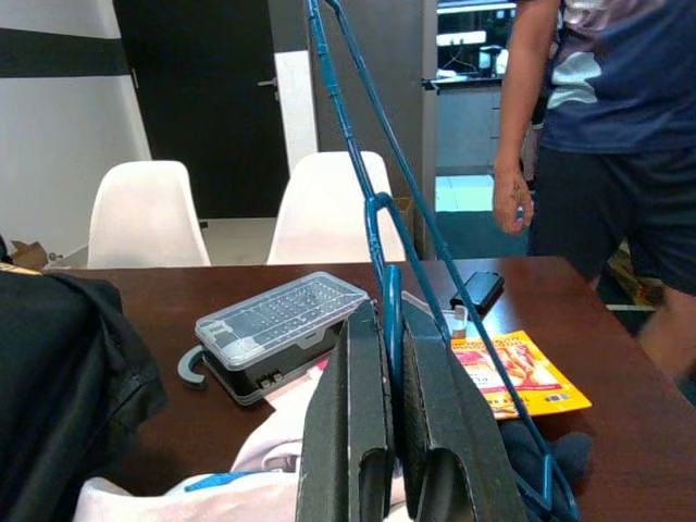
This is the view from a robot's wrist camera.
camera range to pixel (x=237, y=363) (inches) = 15.8
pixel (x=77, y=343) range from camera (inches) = 10.1
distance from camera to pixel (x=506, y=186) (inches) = 32.3
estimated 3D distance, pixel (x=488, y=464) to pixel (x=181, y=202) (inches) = 42.2
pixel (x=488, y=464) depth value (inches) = 2.6
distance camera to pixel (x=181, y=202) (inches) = 41.1
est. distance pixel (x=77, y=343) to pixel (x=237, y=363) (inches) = 6.4
